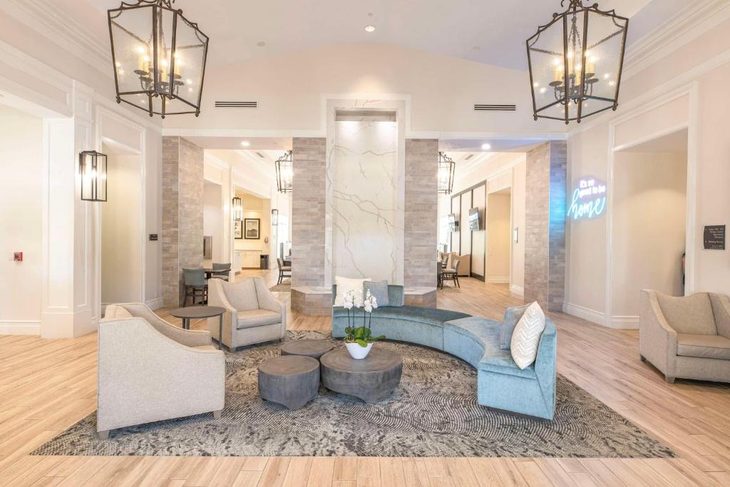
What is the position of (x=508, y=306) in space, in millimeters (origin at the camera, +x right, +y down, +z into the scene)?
(3071, 1341, 7824)

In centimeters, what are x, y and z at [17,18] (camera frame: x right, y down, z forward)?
(-388, -251, 409)

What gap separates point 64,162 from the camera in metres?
4.91

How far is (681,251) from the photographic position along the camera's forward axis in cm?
585

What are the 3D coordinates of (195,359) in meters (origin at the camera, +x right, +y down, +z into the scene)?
(-1.28, 0.88, 2.77)

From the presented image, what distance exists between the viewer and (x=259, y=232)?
591 inches

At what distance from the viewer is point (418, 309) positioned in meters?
5.30

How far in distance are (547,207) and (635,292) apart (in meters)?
2.12

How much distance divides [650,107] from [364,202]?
4601 millimetres

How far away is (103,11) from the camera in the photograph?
182 inches

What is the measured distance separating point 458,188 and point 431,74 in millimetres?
8144

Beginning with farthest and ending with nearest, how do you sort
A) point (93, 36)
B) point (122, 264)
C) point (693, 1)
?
point (122, 264) > point (93, 36) > point (693, 1)

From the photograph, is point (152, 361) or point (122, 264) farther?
point (122, 264)

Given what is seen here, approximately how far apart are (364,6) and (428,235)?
3.96 metres

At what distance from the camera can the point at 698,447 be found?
2562 millimetres

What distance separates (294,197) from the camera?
689cm

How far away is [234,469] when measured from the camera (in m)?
2.26

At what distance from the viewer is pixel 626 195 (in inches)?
232

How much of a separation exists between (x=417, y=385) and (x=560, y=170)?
557cm

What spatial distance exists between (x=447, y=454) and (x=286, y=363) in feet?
5.03

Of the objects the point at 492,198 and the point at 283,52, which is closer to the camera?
the point at 283,52

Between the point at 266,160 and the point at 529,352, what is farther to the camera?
the point at 266,160

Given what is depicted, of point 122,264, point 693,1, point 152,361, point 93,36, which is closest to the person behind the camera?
point 152,361
